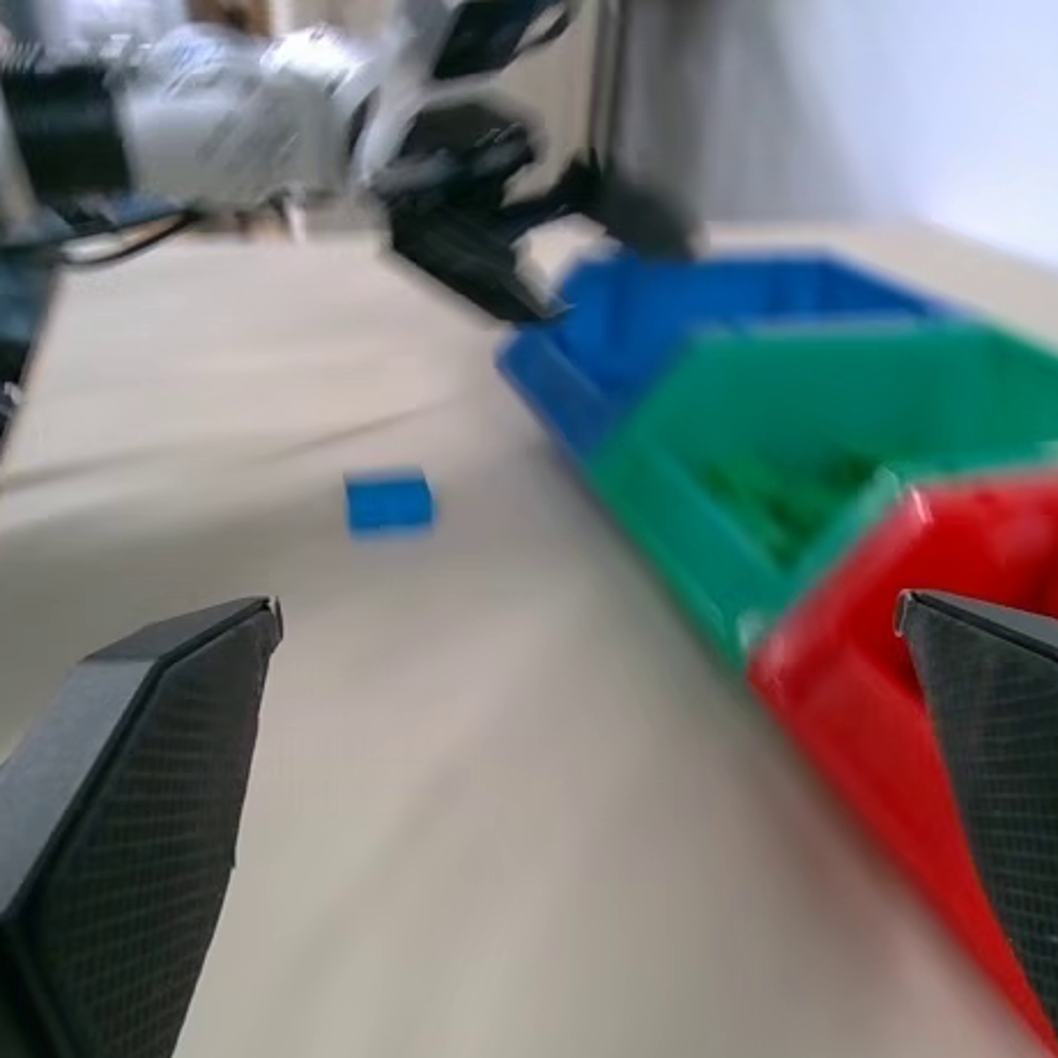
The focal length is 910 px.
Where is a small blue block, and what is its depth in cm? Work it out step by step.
Position in the image: (387, 500)
Endpoints: (349, 504), (434, 499)
Apparent span = sqrt((434 - 349)**2 + (504 - 499)**2) = 85 px
Physical span ~ 3.2 cm
Distance = focal length * physical span / apparent span = 910 * 3.2 / 85 = 34.3 cm
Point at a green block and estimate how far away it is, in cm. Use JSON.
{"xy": [764, 465], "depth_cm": 34.6}
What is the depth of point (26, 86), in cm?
32.5
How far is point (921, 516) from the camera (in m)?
0.22
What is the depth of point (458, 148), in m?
0.34
